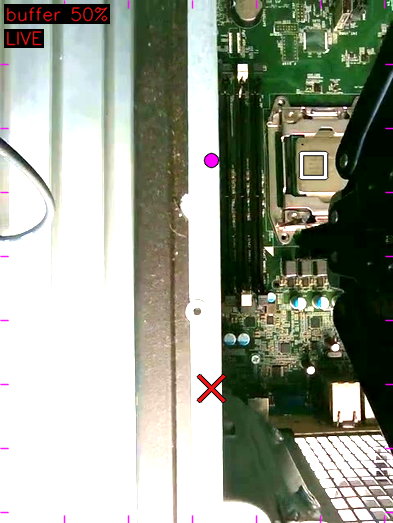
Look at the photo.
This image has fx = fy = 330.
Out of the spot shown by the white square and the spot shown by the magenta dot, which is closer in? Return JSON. {"estimate": "spot shown by the magenta dot"}
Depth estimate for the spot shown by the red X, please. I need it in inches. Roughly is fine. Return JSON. {"estimate_in": 3}
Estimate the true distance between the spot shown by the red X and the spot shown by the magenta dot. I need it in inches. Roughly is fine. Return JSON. {"estimate_in": 2}
